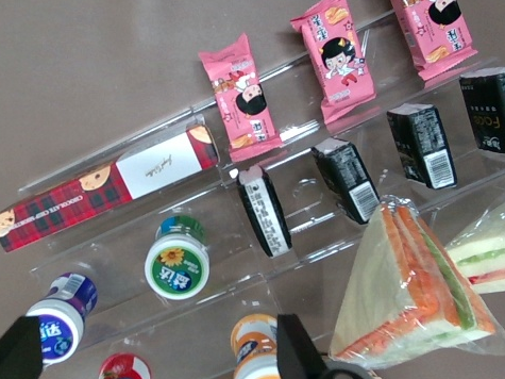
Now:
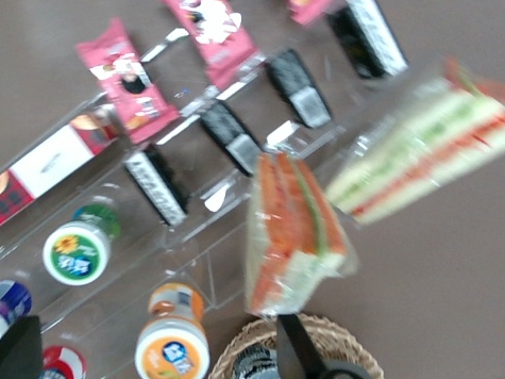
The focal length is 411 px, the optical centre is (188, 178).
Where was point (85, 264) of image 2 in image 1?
[185, 280]
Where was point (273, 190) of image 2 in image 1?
[404, 247]
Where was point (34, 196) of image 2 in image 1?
[133, 197]
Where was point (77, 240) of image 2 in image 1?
[183, 254]
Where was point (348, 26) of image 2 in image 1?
[495, 97]
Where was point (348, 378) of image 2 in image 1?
on the gripper
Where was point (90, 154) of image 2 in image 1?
[200, 167]
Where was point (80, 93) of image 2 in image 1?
[180, 98]
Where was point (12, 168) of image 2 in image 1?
[116, 164]
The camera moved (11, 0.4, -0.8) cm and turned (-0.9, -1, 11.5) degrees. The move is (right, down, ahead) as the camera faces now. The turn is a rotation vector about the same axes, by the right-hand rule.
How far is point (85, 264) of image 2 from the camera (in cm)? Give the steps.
Same point in image 1: (185, 280)
Lens distortion: small
Corrected for the turn = (185, 280) rotated by (0.9, 1, -11.5) degrees = (212, 271)
Parallax in x = 212 - 85 = 127 px
Pixels from centre = 212 - 188 = 24 px
Depth = (focal length × move right - pixels from centre × move ahead) / parallax = (411 × 11 - 24 × (-0.8)) / 127 = (4521 - (-19.2)) / 127 = 4540.2 / 127 = 35.7 cm
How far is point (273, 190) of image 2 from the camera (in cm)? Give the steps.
Same point in image 1: (404, 247)
Lens distortion: small
Corrected for the turn = (404, 247) rotated by (0.9, 1, -11.5) degrees = (422, 196)
Parallax in x = 422 - 273 = 149 px
Pixels from centre = 422 - 188 = 234 px
Depth = (focal length × move right - pixels from centre × move ahead) / parallax = (411 × 11 - 234 × (-0.8)) / 149 = (4521 - (-187.2)) / 149 = 4708.2 / 149 = 31.6 cm
